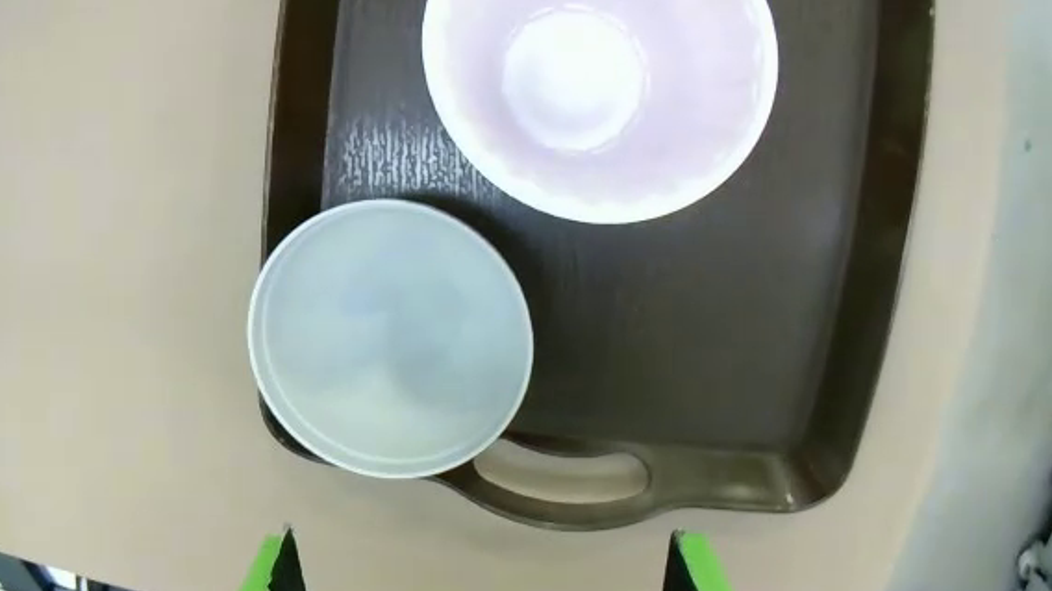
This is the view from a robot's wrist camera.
How wide is the cup where the fingers would close on it, in metres? Roughly is fine. Answer: About 0.12 meters, judging by the image.
